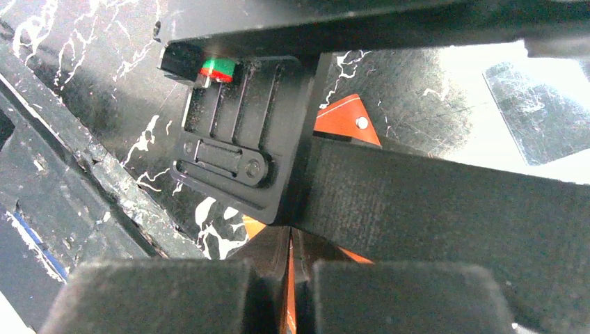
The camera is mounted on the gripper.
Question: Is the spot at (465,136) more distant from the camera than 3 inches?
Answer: yep

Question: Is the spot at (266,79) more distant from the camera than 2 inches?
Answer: yep

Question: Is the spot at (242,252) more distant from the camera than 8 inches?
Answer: nope

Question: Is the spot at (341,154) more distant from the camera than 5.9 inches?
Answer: nope

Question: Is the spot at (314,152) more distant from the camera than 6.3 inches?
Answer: nope

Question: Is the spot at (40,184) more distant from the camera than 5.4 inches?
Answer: yep

